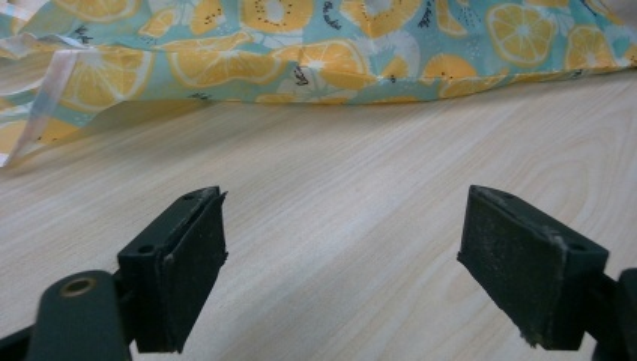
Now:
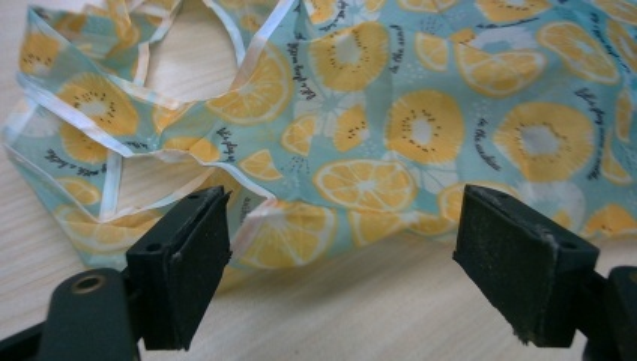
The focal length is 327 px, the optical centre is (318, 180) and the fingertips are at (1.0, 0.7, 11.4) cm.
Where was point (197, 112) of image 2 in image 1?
[49, 11]
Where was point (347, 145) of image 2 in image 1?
[203, 29]
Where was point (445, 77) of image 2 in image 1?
out of view
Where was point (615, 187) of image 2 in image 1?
[451, 39]
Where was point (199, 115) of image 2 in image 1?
[52, 15]
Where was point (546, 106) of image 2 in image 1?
out of view
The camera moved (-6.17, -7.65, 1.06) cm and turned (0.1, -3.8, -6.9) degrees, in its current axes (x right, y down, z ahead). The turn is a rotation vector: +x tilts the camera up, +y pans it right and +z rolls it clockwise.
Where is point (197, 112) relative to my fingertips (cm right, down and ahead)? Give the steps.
Match in image 1: (49, 11)
Lens distortion: small
Without the rotation = (49, 11) rotated by (-0.1, 3.8, 6.9) degrees = (104, -9)
Parallax in y = -9 - 112 = -121 px
Pixels from centre = -9 - 180 = -189 px
Depth = (focal length * move down - pixels from centre * move ahead) / parallax = (327 * (-7.65) - (-189) * 1.06) / (-121) = (-2501.55 - (-200.34)) / (-121) = -2301.21 / (-121) = 19.0 cm
Right of the camera = (x - centre x) * depth / focal length = (197 - 318) * 19.0 / 327 = -7.0 cm
Down from the camera = (y - centre y) * depth / focal length = (112 - 180) * 19.0 / 327 = -4.0 cm
Offset = (right, down, depth) - fingertips = (-7.0, -4.0, 19.0) - (1.0, 0.7, 11.4) = (-8.0, -4.7, 7.6) cm
Between the fingers? no
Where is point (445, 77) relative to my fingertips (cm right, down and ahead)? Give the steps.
Match in image 1: out of view, so can't triangulate
Estimated depth ≈ 20.3 cm
Right of the camera = (x - centre x) * depth / focal length = (445 - 318) * 20.3 / 327 = 7.9 cm
Down from the camera = (y - centre y) * depth / focal length = (77 - 180) * 20.3 / 327 = -6.4 cm
Offset = (right, down, depth) - fingertips = (7.9, -6.4, 20.3) - (1.0, 0.7, 11.4) = (6.9, -7.1, 8.9) cm
Between the fingers? no
